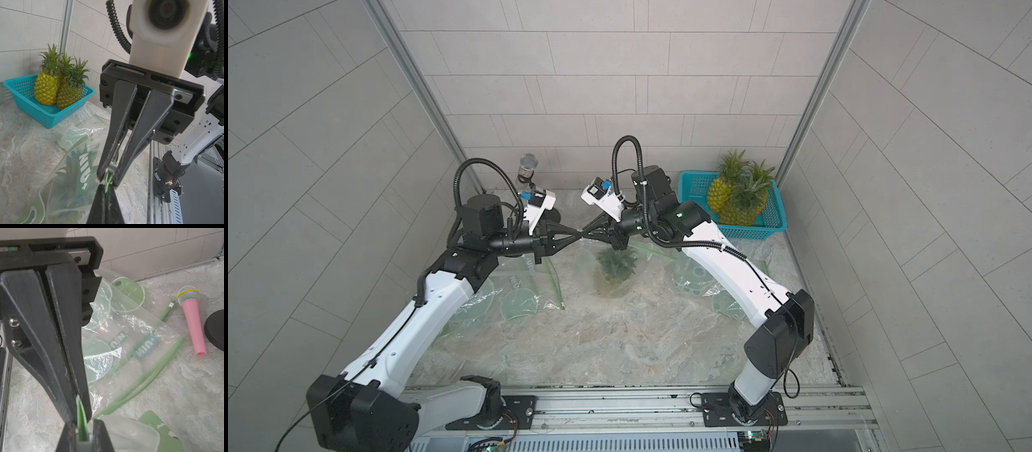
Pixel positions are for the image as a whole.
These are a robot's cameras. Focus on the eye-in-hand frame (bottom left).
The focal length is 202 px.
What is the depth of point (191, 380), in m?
0.430
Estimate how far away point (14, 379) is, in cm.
52.4
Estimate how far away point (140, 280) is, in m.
0.672
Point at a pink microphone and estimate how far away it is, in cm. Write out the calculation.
Location: (191, 316)
Edge pixels: (186, 285), (195, 354)
Span in pixels = √((195 - 186)² + (354 - 285)²) = 70 px
Real span ≈ 16.6 cm
Distance from the camera = focal length · real span / span in pixels = 202 · 16.6 / 70 = 47.9 cm
